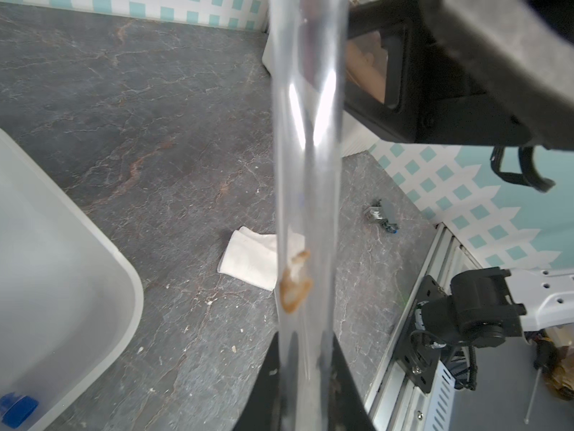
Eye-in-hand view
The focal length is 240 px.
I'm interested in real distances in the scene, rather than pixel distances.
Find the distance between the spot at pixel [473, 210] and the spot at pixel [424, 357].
The distance is about 38.3 cm.
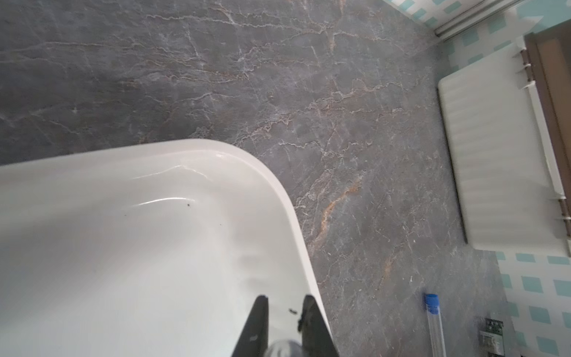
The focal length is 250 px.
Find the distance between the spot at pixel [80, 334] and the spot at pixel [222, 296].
The distance is about 7.3 cm.
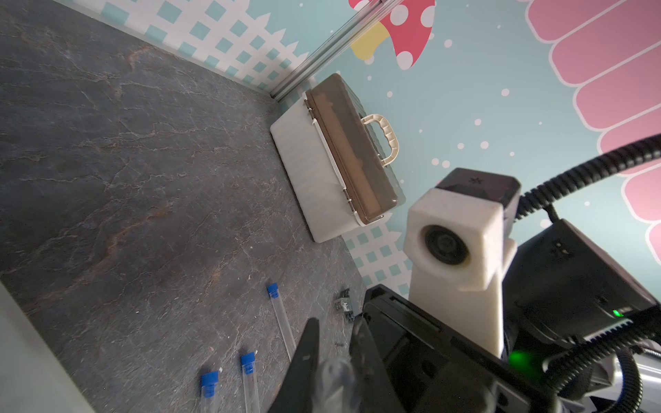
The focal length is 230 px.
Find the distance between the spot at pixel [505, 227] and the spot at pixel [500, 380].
The distance is about 6.8 cm.
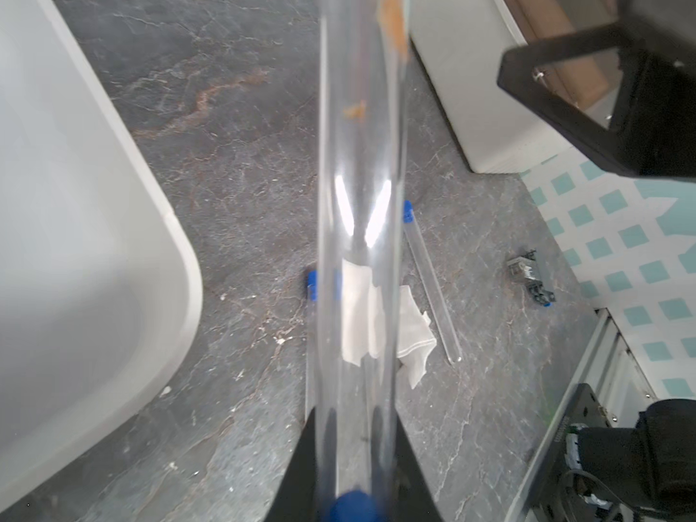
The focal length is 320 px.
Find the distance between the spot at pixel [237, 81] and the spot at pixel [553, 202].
The distance is about 56.5 cm.
